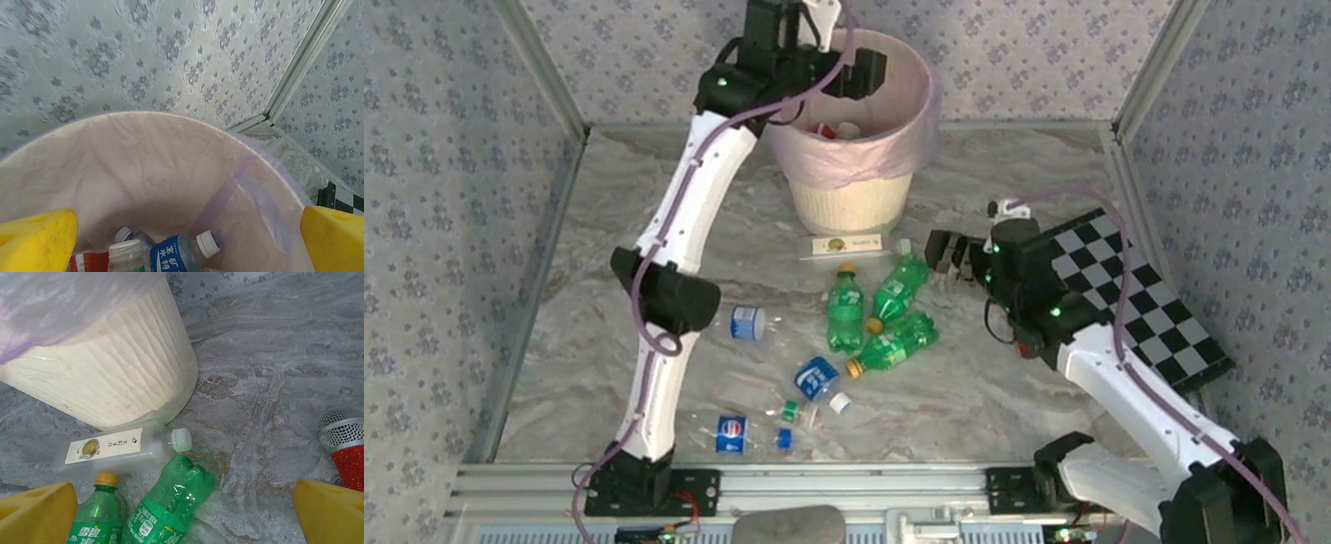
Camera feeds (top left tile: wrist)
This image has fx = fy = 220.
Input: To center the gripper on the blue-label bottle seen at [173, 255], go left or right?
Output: Left
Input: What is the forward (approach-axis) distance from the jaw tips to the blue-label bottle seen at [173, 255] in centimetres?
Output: 12.4 cm
